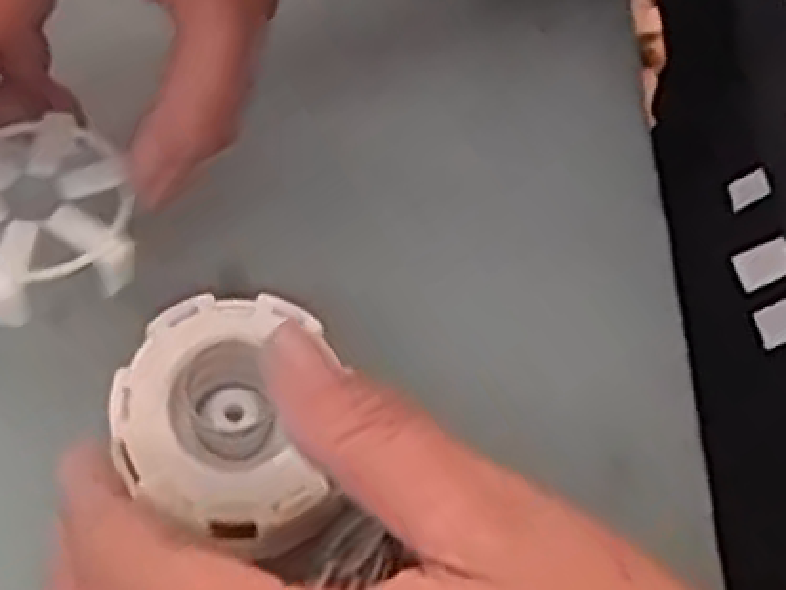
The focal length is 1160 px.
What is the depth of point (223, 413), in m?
0.284
